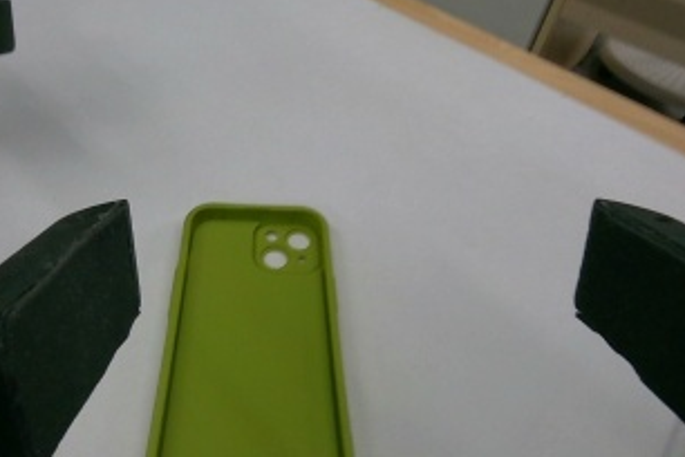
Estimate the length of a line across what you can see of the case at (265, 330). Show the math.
Actual span ≈ 7.4 cm
Opposite edges: (169, 330), (336, 330)
Span in the image = 336 - 169 = 167 px
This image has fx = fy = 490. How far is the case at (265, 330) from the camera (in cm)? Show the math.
Distance from the camera = focal length · actual span / span in the image = 490 · 7.4 / 167 = 21.7 cm
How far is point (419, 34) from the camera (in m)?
0.479
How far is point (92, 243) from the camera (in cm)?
7.6
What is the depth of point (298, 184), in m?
0.300
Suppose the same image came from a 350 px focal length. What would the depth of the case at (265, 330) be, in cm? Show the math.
Distance from the camera = focal length · actual span / span in the image = 350 · 7.4 / 167 = 15.5 cm
